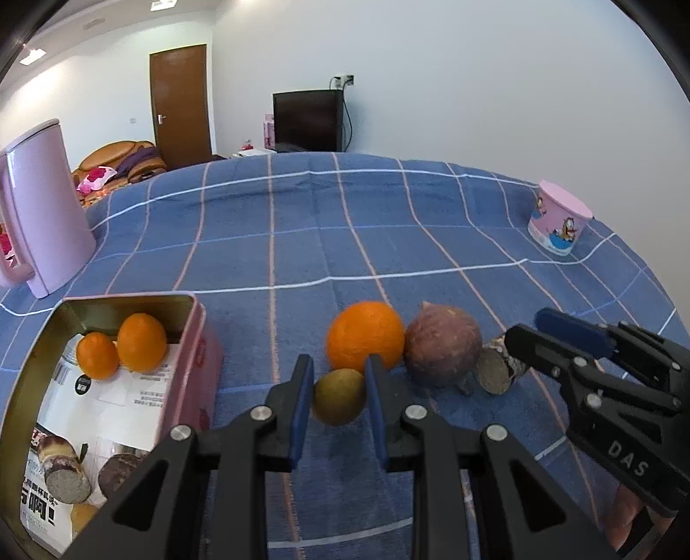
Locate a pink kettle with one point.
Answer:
(40, 205)

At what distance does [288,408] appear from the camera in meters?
0.079

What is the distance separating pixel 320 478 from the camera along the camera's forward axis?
10.4 cm

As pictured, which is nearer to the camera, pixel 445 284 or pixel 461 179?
pixel 445 284

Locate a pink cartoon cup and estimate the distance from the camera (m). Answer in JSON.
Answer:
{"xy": [558, 218], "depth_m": 0.282}

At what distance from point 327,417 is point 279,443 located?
45 mm

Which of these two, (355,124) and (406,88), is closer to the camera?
(406,88)

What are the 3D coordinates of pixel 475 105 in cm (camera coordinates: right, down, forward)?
(55.6, -75.3, 86.4)

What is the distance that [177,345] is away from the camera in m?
0.156

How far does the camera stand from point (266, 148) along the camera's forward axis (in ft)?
6.830

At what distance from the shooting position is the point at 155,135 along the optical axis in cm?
268.7

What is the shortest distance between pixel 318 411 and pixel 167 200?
1.085 ft

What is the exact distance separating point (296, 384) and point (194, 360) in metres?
0.061

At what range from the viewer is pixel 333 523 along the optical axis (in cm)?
8.5

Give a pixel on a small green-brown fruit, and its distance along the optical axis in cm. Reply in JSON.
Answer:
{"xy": [339, 402], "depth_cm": 10.6}

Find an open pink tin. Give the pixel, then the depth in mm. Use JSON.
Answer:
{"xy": [188, 345], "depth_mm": 113}

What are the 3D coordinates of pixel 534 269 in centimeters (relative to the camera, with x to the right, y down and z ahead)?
(22.0, -1.5, 25.5)

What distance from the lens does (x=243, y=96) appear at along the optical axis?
2.283 meters

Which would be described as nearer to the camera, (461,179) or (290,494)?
(290,494)

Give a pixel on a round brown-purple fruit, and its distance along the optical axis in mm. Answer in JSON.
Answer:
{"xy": [442, 345], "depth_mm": 124}

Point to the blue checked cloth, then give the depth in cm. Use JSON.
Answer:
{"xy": [346, 240], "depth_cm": 27.6}

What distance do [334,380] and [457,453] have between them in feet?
0.208

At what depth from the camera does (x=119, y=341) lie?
0.119 meters
